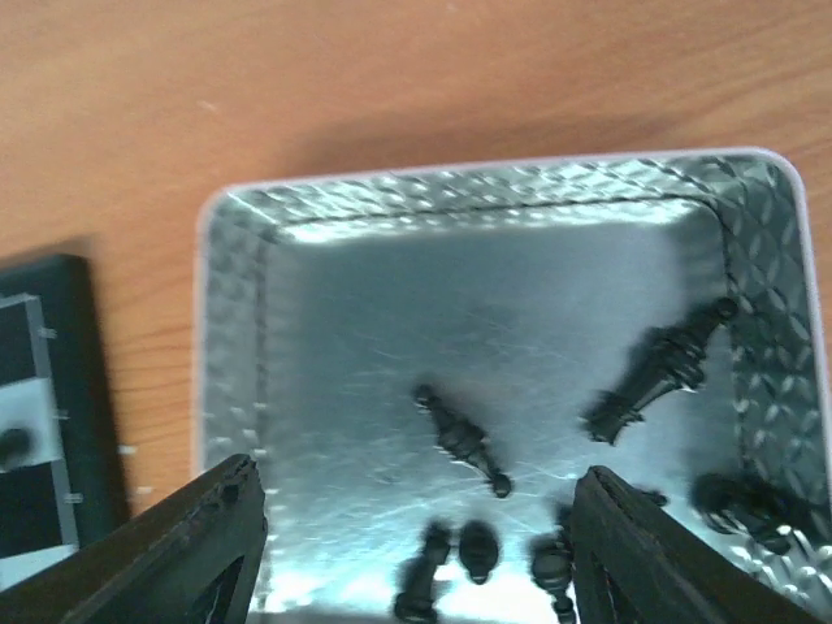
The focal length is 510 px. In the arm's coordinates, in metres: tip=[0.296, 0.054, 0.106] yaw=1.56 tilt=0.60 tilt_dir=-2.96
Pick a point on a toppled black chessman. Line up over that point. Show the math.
Toppled black chessman: at (460, 438)
Spot straight below the gripper: (457, 425)
Offset right in the image ~ 0.001 m
Offset up in the image ~ -0.005 m
Image right, in the arm's axes = (cos(yaw), sin(yaw)) = (cos(1.56), sin(1.56)) = (0.011, 1.000)
Image up, in the arm's axes = (-sin(yaw), cos(yaw)) = (-1.000, 0.011)
Move = offset right * image right + offset up * image up = 0.001 * (0.011, 1.000) + (-0.005) * (-1.000, 0.011) = (0.005, 0.001) m
New position = tip + move = (0.296, 0.054) + (0.005, 0.001) = (0.301, 0.055) m
Length of the move = sqrt(0.005**2 + 0.001**2) = 0.005 m
Lined up before the move (within 0.02 m)? 0.005 < 0.02, so yes
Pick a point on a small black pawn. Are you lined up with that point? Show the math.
Small black pawn: at (477, 540)
Spot straight below the gripper: (457, 425)
Offset right in the image ~ 0.006 m
Offset up in the image ~ -0.040 m
Image right, in the arm's axes = (cos(yaw), sin(yaw)) = (cos(1.56), sin(1.56)) = (0.011, 1.000)
Image up, in the arm's axes = (-sin(yaw), cos(yaw)) = (-1.000, 0.011)
Move = offset right * image right + offset up * image up = 0.006 * (0.011, 1.000) + (-0.040) * (-1.000, 0.011) = (0.040, 0.006) m
New position = tip + move = (0.296, 0.054) + (0.040, 0.006) = (0.336, 0.060) m
Length of the move = sqrt(0.040**2 + 0.006**2) = 0.040 m
Lined up (within 0.02 m)? 0.040 >= 0.02, so no
